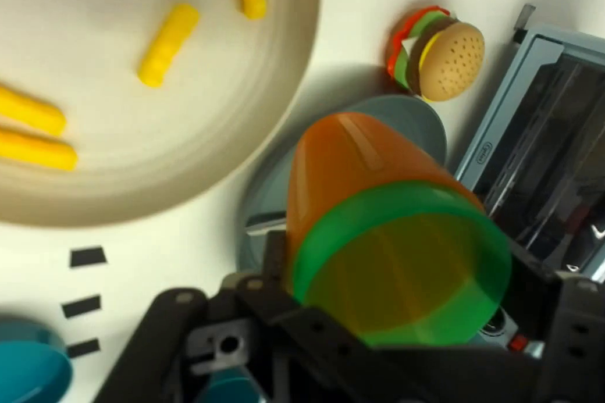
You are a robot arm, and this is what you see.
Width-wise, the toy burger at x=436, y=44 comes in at 79 mm.
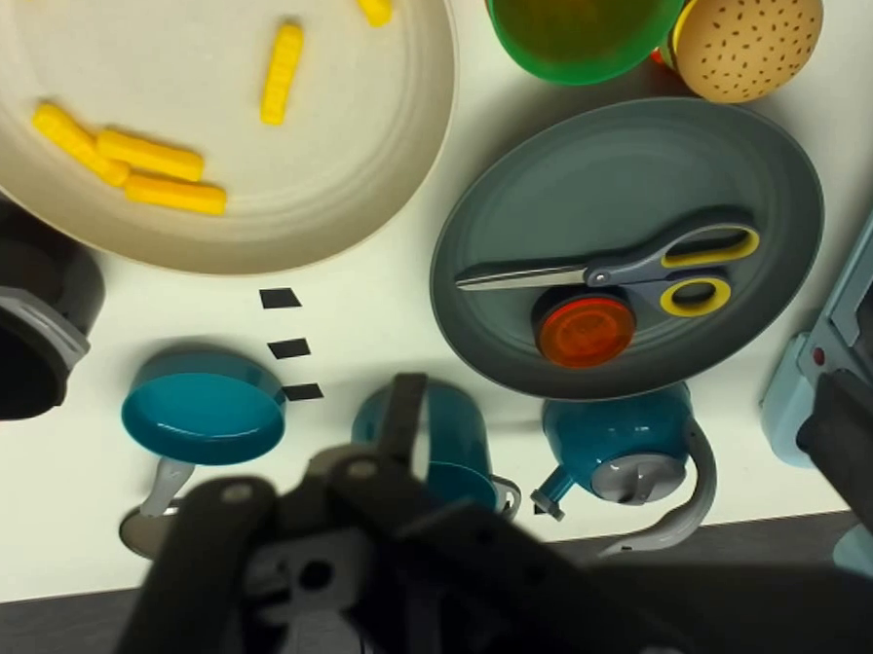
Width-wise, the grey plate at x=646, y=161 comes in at 249 mm.
